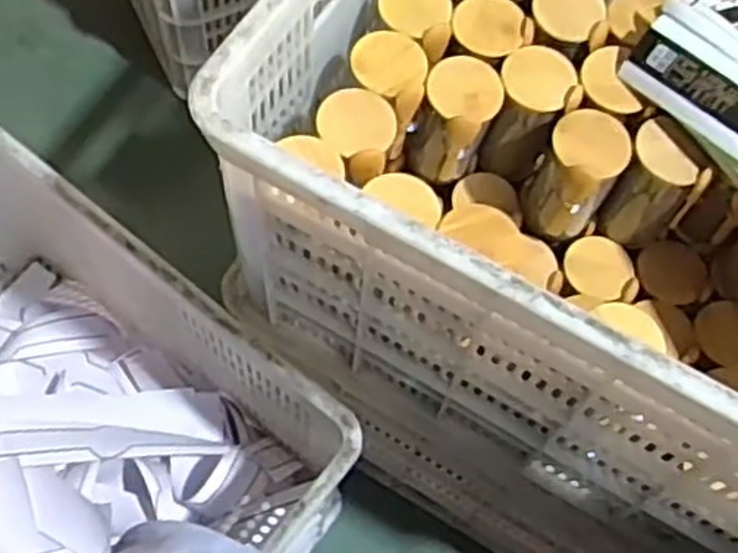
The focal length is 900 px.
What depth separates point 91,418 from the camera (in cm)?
116.7

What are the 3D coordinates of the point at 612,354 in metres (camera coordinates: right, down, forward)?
(0.155, 0.050, 0.582)

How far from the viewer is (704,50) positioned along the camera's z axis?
0.76m

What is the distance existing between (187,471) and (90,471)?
11.9 centimetres

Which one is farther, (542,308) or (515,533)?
(515,533)

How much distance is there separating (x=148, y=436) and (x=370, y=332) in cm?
46.1

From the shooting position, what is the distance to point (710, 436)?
0.62 metres

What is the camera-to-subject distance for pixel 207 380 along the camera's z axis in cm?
121.2

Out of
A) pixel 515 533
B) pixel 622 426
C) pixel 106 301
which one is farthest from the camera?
pixel 106 301

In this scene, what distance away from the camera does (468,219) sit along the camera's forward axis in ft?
2.33

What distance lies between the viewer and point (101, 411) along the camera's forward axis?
1.17m

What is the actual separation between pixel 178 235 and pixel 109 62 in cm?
29.4

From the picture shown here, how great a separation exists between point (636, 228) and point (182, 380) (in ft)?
2.19

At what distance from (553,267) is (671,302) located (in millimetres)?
118

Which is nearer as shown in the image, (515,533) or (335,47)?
(335,47)

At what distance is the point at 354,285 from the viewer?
29.72 inches

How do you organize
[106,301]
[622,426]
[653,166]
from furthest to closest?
[106,301] → [653,166] → [622,426]

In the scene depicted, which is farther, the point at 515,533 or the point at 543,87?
the point at 515,533

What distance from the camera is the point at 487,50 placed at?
0.79 m

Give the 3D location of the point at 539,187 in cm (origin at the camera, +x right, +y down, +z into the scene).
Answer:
(15.6, -8.3, 83.3)

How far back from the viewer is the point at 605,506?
87.7 cm

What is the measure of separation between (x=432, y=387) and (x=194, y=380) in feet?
1.58

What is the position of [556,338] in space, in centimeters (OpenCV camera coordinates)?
(12.5, 4.1, 61.0)
